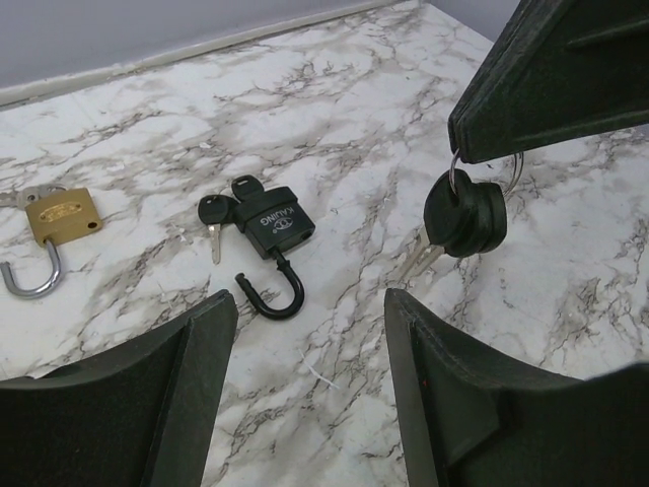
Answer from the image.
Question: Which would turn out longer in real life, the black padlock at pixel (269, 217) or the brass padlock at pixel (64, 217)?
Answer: black padlock

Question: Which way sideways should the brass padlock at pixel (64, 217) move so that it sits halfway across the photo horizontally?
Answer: right

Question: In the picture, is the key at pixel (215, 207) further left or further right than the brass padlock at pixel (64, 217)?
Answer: right

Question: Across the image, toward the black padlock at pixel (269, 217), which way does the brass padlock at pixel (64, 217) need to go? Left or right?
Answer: right

